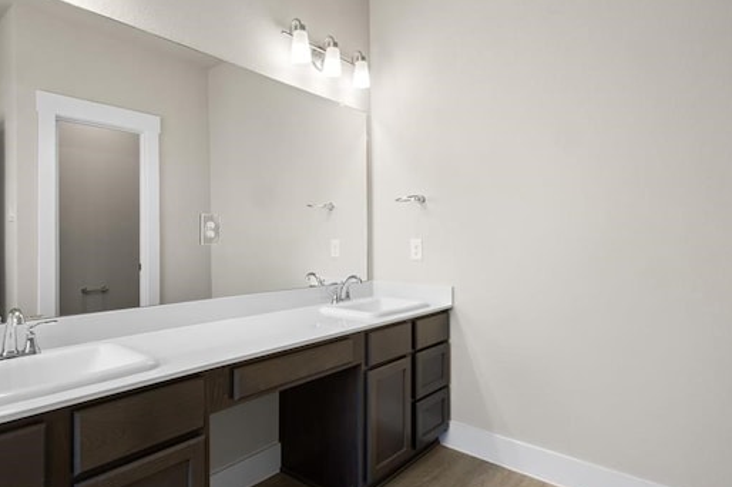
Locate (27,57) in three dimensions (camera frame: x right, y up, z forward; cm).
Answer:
(-109, 60, 140)

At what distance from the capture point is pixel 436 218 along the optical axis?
2520mm

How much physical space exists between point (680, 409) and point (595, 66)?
152 cm

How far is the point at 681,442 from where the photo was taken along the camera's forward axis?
183 centimetres

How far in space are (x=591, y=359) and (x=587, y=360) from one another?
0.02 m

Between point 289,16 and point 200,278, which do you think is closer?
point 200,278

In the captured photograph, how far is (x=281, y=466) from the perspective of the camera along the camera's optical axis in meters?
2.23

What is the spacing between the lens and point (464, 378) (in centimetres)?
246

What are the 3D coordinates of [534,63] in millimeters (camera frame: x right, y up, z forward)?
(838, 896, 2183)

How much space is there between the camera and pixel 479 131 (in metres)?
2.37

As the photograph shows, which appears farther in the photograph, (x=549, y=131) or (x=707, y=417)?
(x=549, y=131)

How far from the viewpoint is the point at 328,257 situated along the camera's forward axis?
2.52m

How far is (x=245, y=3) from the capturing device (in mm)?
2057

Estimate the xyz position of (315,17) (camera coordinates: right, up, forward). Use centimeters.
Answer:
(-28, 126, 244)

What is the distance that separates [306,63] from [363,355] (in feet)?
5.02

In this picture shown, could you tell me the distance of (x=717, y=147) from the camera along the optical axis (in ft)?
5.69

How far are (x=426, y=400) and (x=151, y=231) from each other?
1.57 metres

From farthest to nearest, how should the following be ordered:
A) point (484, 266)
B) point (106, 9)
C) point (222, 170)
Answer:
point (484, 266) → point (222, 170) → point (106, 9)

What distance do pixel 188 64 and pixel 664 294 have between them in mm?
2227

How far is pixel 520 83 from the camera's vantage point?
7.32 ft

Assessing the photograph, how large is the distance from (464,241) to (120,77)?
178cm

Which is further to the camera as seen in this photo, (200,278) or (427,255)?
(427,255)

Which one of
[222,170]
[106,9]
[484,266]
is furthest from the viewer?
[484,266]
